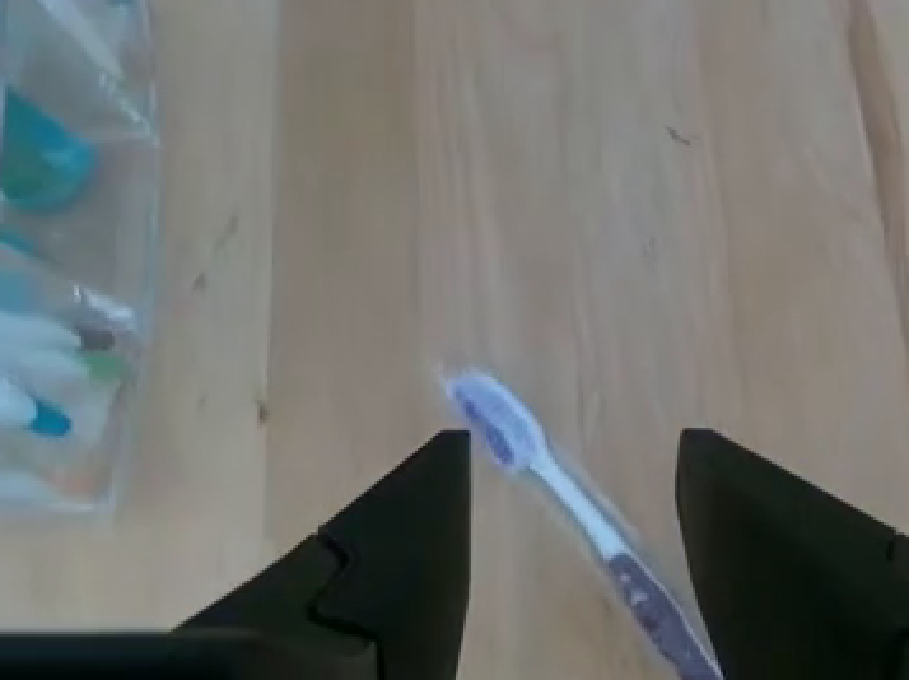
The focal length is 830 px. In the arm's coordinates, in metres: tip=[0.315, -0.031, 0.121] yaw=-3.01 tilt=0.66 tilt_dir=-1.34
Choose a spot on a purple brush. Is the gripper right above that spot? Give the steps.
Purple brush: at (569, 515)
Spot straight below the gripper: (564, 522)
Offset right in the picture ≈ 0.001 m
Offset up in the picture ≈ 0.002 m
Picture right, in the arm's axes = (cos(yaw), sin(yaw)) = (cos(-3.01), sin(-3.01)) = (-0.991, -0.131)
Picture up, in the arm's axes = (-sin(yaw), cos(yaw)) = (0.131, -0.991)
Move = offset right * picture right + offset up * picture up = 0.001 * (-0.991, -0.131) + 0.002 * (0.131, -0.991) = (-0.001, -0.002) m
Goal = tip + move = (0.315, -0.031) + (-0.001, -0.002) = (0.314, -0.033) m
Length of the move = sqrt((-0.001)^2 + (-0.002)^2) = 0.002 m
Lined up (within 0.02 m)? 0.002 < 0.02, so yes
